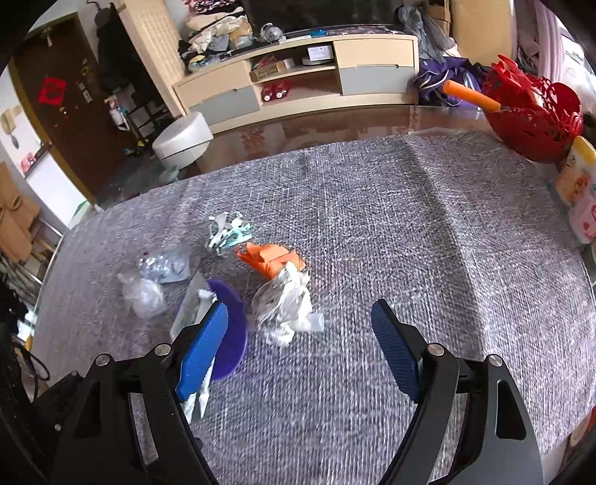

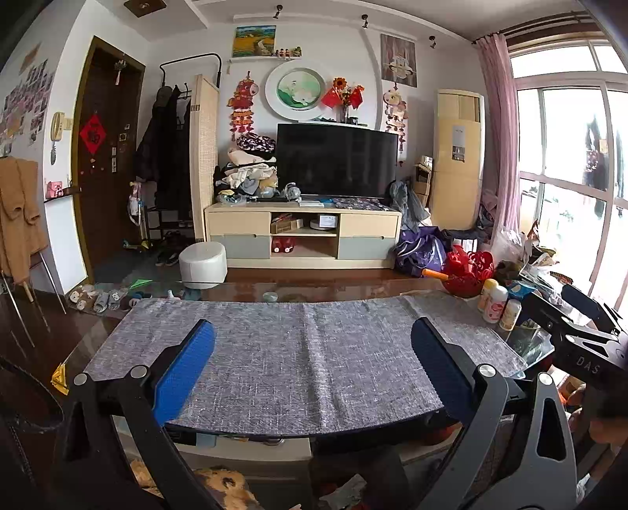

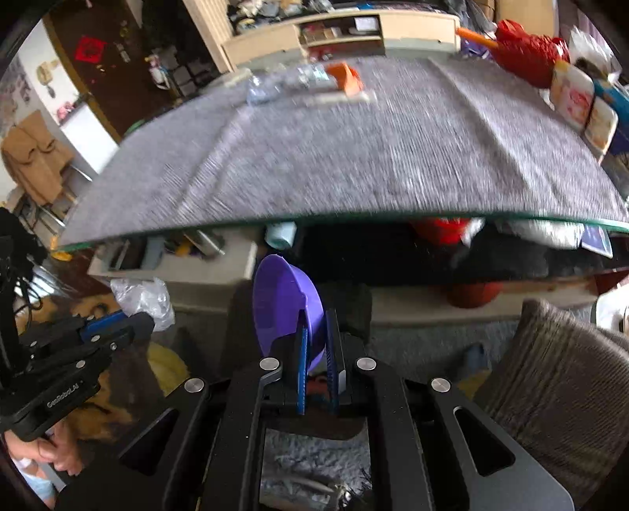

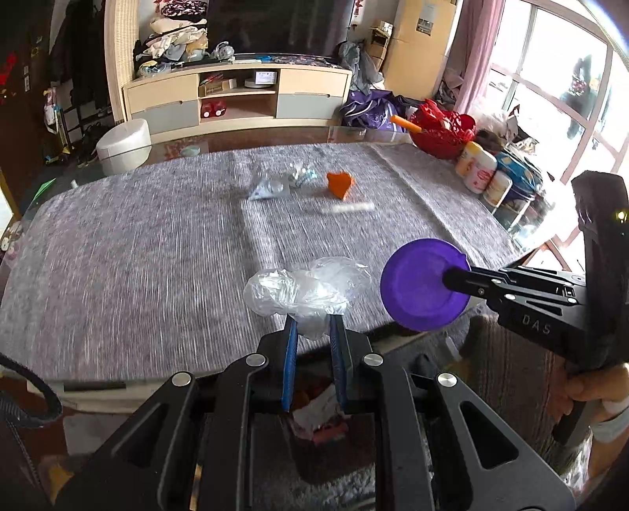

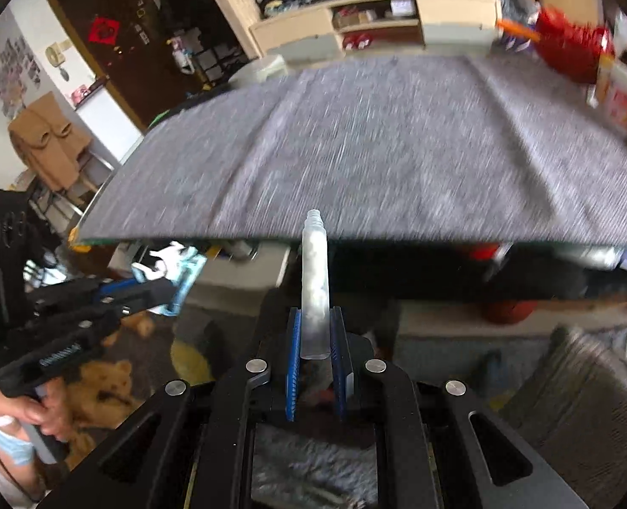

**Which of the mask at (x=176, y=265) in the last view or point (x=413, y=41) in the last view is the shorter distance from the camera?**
The mask at (x=176, y=265) in the last view

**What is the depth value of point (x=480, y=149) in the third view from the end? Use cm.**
Approximately 16.1 cm

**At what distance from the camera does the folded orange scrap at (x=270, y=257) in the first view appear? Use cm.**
Approximately 15.3 cm

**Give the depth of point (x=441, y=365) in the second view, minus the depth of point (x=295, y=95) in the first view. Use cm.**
-112.7 cm

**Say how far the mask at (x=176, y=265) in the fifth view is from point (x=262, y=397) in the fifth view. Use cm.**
Approximately 11.8 cm

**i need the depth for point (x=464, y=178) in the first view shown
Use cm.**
Approximately 20.0 cm

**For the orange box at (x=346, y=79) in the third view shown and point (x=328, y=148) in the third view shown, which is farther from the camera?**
The orange box at (x=346, y=79) in the third view shown

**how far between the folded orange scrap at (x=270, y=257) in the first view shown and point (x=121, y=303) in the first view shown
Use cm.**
Approximately 21.4 cm

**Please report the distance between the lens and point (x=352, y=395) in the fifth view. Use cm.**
Approximately 7.0 cm

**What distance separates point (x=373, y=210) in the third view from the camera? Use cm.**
Approximately 15.4 cm

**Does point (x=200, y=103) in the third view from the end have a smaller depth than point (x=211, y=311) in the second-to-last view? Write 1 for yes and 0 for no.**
0

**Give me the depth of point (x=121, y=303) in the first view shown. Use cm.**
Approximately 21.2 cm

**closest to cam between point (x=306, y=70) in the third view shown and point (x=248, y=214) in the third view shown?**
Point (x=248, y=214) in the third view shown

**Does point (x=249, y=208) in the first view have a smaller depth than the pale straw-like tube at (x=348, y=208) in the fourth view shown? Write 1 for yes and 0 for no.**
1

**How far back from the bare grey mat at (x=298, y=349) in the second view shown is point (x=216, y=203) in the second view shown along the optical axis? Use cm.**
Approximately 131.2 cm

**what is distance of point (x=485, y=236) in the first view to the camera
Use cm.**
Approximately 16.0 cm

